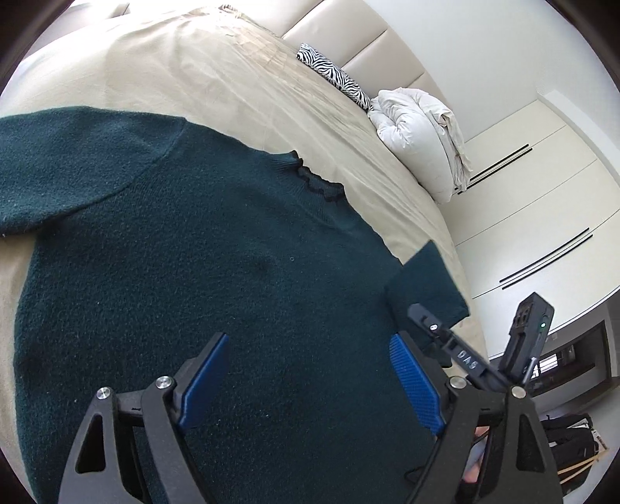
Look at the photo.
Does the camera see the surface at (373, 213) from a shorter distance than the raised sleeve at pixel (426, 287)?
[a] No
[b] Yes
-> [a] No
Which one is deeper in the image, the beige bed at pixel (240, 89) or the dark green sweater at pixel (202, 271)?
[a] the beige bed
[b] the dark green sweater
-> [a] the beige bed
Is the camera closer to the surface at (280, 244) than to the surface at (315, 468)?
[a] Yes
[b] No
-> [b] No
